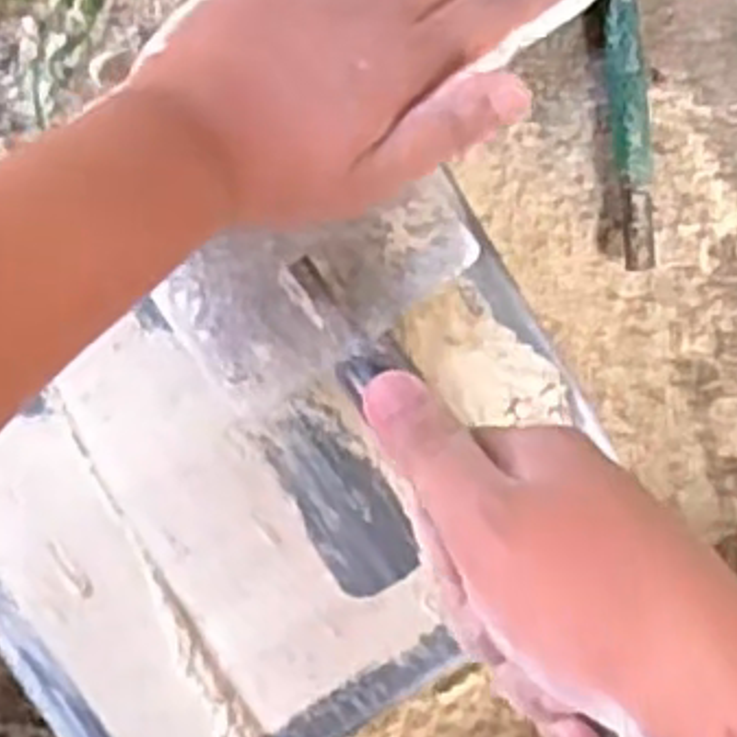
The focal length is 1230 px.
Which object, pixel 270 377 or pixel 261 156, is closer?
pixel 261 156

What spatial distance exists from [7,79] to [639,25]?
11.87 inches

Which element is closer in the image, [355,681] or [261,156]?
[261,156]

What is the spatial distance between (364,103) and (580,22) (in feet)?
0.71

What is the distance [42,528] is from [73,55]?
0.22 meters

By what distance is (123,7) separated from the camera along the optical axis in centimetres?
55.3

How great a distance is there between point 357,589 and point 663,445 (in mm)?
206

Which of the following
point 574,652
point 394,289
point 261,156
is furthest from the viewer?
point 394,289

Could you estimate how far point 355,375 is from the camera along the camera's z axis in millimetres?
394

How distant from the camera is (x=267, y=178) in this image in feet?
1.34

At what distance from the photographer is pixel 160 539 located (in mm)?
483

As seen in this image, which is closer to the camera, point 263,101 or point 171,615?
point 263,101

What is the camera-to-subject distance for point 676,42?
60.2 centimetres

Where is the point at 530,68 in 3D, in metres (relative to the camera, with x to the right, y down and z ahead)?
(0.078, -0.144, 0.590)

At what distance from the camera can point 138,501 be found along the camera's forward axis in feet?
1.57

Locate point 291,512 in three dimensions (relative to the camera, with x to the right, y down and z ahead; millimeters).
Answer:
(-30, 55, 486)

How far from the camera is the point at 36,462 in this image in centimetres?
47.1

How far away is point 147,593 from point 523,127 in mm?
280

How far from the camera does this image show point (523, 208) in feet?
1.95

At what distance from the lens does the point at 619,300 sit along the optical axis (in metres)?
0.61

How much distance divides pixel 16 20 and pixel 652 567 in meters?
0.39

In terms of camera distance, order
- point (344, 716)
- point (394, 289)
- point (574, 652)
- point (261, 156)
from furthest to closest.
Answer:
point (344, 716), point (394, 289), point (261, 156), point (574, 652)

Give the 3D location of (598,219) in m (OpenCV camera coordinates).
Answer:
(0.112, -0.073, 0.607)
